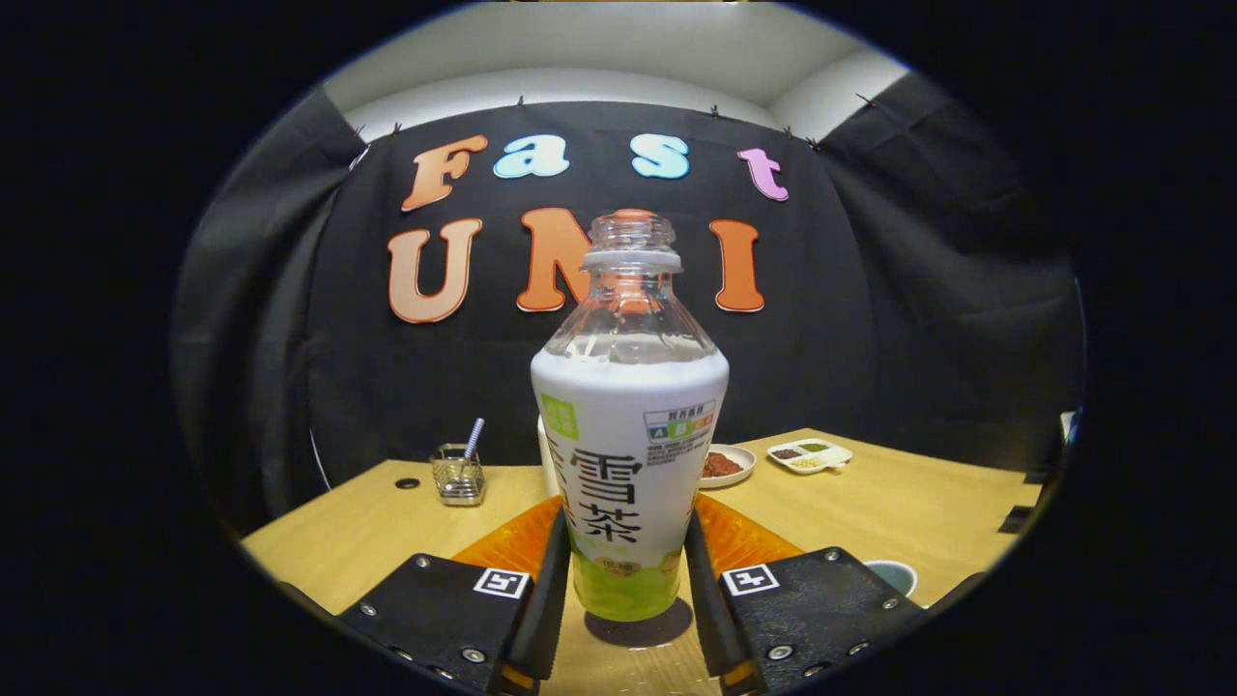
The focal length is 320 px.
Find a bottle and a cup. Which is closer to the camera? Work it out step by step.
Bottle: at (629, 365), depth ≈ 7.7 cm
Cup: at (457, 470), depth ≈ 42.8 cm
Compare the depths: 7.7 < 42.8
Answer: bottle
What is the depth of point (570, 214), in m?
0.739
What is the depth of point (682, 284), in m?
0.793
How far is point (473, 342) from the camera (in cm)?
69.2
